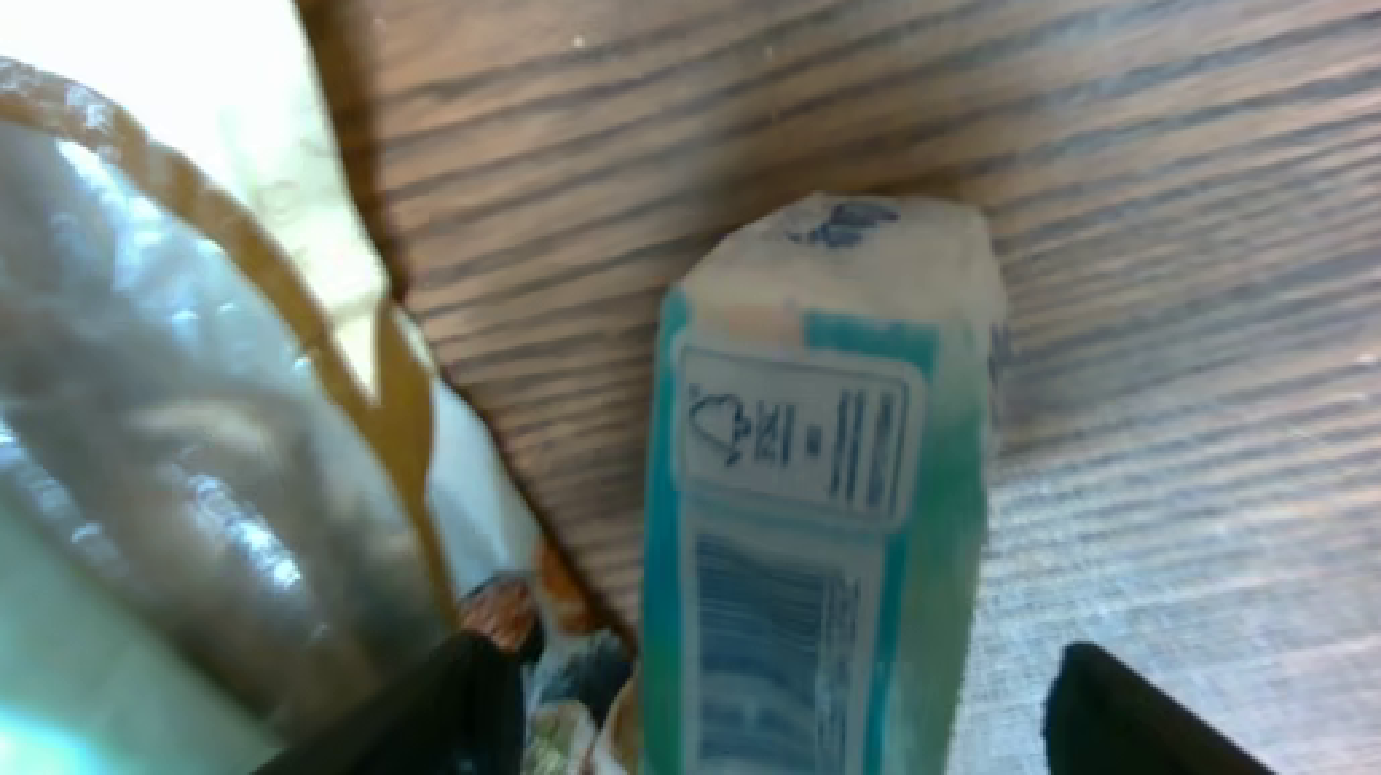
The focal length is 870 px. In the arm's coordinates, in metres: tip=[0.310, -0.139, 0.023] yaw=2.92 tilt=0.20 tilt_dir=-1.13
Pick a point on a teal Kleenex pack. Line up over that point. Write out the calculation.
Teal Kleenex pack: at (835, 317)
Going straight down, the gripper lands at: (767, 683)
Error right in the image ≈ 0.008 m
Error up in the image ≈ 0.046 m
Image right, in the arm's axes = (cos(yaw), sin(yaw)) = (cos(2.92), sin(2.92)) = (-0.976, 0.220)
Image up, in the arm's axes = (-sin(yaw), cos(yaw)) = (-0.220, -0.976)
Move = error right * image right + error up * image up = 0.008 * (-0.976, 0.220) + 0.046 * (-0.220, -0.976) = (-0.018, -0.043) m
New position = tip + move = (0.310, -0.139) + (-0.018, -0.043) = (0.292, -0.182) m
Length of the move = sqrt((-0.018)^2 + (-0.043)^2) = 0.047 m
Lined up to begin with (within 0.02 m)? 0.047 >= 0.02, so no
